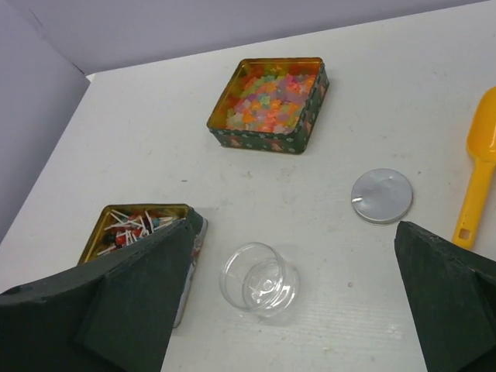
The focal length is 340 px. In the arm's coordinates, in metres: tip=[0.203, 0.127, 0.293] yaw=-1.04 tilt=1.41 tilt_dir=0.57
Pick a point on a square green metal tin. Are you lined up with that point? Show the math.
Square green metal tin: at (267, 144)
Spot straight below the gripper: (366, 325)
Gap right in the image ~ -0.130 m
Gap up in the image ~ 0.282 m
Image right, in the arm's axes = (cos(yaw), sin(yaw)) = (cos(-1.04), sin(-1.04)) = (0.506, -0.862)
Image up, in the arm's axes = (-sin(yaw), cos(yaw)) = (0.862, 0.506)
Move = gap right * image right + gap up * image up = -0.130 * (0.506, -0.862) + 0.282 * (0.862, 0.506) = (0.177, 0.255) m
Target = tip + move = (0.203, 0.127) + (0.177, 0.255) = (0.380, 0.382) m
Length of the move = sqrt(0.177**2 + 0.255**2) = 0.310 m
Lined up (within 0.02 m)? 0.310 >= 0.02, so no
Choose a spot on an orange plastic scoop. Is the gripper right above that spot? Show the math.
Orange plastic scoop: at (488, 147)
Spot straight below the gripper: (366, 325)
Gap right in the image ~ 0.176 m
Gap up in the image ~ 0.193 m
Image right, in the arm's axes = (cos(yaw), sin(yaw)) = (cos(-1.04), sin(-1.04)) = (0.506, -0.862)
Image up, in the arm's axes = (-sin(yaw), cos(yaw)) = (0.862, 0.506)
Move = gap right * image right + gap up * image up = 0.176 * (0.506, -0.862) + 0.193 * (0.862, 0.506) = (0.255, -0.054) m
Target = tip + move = (0.203, 0.127) + (0.255, -0.054) = (0.458, 0.073) m
Length of the move = sqrt(0.255**2 + (-0.054)**2) = 0.261 m
Lined up (within 0.02 m)? 0.261 >= 0.02, so no
